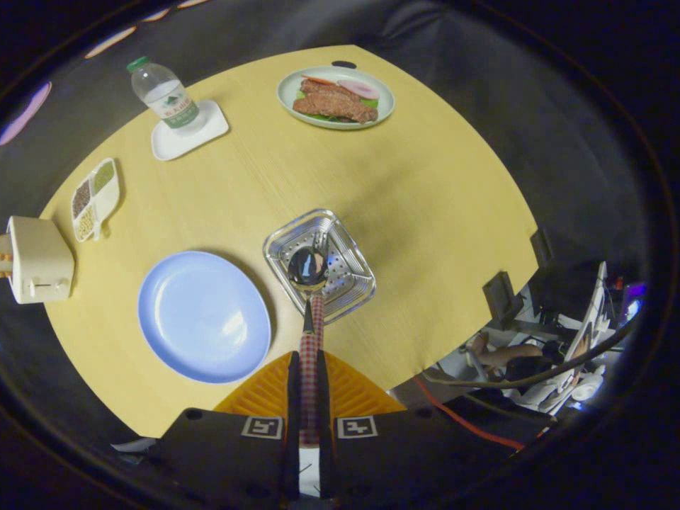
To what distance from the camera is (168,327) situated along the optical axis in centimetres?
25.6

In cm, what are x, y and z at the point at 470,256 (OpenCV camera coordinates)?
(21.5, 0.0, 33.8)

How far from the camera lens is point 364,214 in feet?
1.067

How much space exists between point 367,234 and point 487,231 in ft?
0.737

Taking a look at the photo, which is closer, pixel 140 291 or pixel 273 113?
pixel 140 291

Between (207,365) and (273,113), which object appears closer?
(207,365)

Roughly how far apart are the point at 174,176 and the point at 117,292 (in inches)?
9.70

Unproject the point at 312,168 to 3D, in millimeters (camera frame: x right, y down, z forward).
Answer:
(-37, -148, 321)

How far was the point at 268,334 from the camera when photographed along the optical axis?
0.269 metres

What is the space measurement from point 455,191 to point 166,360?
21.67 inches

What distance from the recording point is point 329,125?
1.010 ft

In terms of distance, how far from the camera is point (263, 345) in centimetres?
26.8

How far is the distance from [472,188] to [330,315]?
1.168ft

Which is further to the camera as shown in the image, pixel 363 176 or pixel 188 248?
pixel 363 176

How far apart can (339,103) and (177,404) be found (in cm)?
65.6

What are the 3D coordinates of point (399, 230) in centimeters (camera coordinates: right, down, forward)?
(8.7, -4.1, 32.9)

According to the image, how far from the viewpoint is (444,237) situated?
0.336m

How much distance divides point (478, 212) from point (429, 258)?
14.6 cm

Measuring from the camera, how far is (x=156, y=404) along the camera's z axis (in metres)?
0.240

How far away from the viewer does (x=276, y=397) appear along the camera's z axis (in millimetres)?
81

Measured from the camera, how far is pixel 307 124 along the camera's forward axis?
32.7 cm
